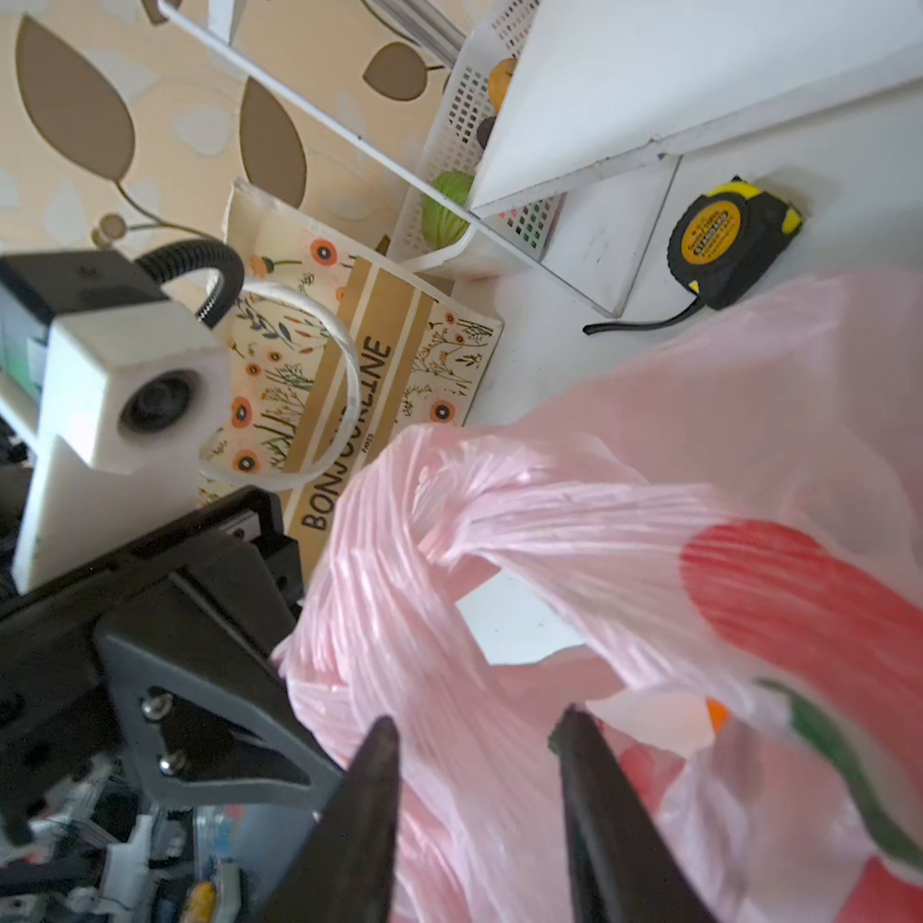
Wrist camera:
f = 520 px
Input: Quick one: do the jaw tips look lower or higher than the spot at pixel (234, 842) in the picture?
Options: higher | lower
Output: higher
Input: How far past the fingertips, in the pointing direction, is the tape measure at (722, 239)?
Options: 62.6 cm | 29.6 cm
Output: 29.6 cm
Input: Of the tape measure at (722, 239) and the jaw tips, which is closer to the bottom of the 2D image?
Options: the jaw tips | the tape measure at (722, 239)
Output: the jaw tips
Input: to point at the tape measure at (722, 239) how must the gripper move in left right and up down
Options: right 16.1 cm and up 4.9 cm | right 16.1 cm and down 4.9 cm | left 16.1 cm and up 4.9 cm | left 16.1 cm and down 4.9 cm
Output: right 16.1 cm and up 4.9 cm
